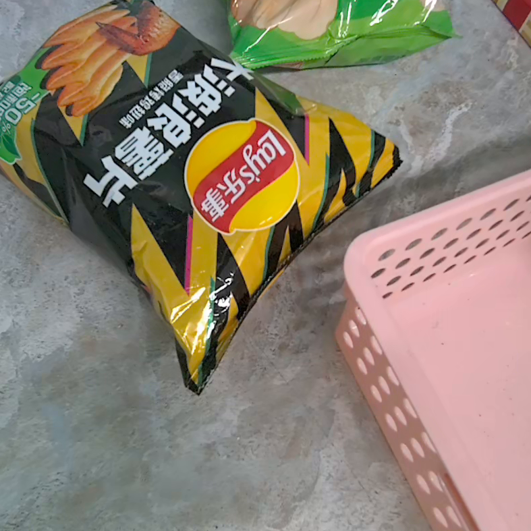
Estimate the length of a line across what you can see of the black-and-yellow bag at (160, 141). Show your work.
True size ≈ 18.3 cm
Edges: (50, 37), (287, 262)
Size in pixels = √((287 − 50)² + (262 − 37)²) = 327 px
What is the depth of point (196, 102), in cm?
23.3
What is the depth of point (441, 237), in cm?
22.0
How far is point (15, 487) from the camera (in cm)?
22.0
